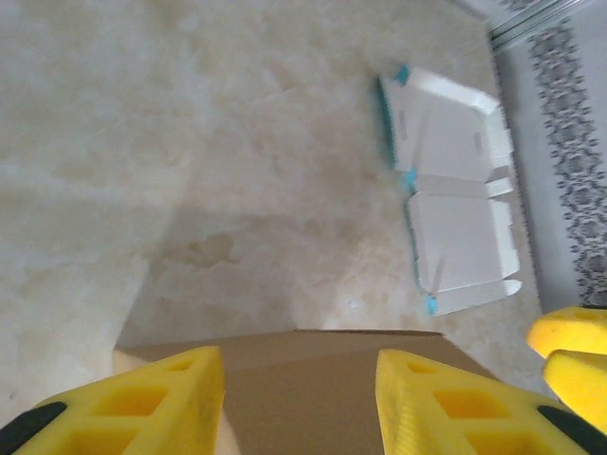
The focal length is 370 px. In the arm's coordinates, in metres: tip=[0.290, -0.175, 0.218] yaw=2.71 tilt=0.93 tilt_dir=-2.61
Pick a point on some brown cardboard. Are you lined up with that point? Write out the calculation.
Brown cardboard: at (300, 388)
Going straight down, the gripper lands at: (115, 341)
Offset right in the picture ≈ 0.043 m
Offset up in the picture ≈ -0.014 m
Picture right, in the arm's axes = (cos(yaw), sin(yaw)) = (cos(2.71), sin(2.71)) = (-0.908, 0.418)
Picture up, in the arm's axes = (-sin(yaw), cos(yaw)) = (-0.418, -0.908)
Move = offset right × picture right + offset up × picture up = 0.043 × (-0.908, 0.418) + (-0.014) × (-0.418, -0.908) = (-0.033, 0.031) m
Target = tip + move = (0.290, -0.175) + (-0.033, 0.031) = (0.257, -0.144) m
Length of the move = √((-0.033)² + 0.031²) = 0.045 m
Lined up (within 0.02 m)? 0.045 ≥ 0.02, so no
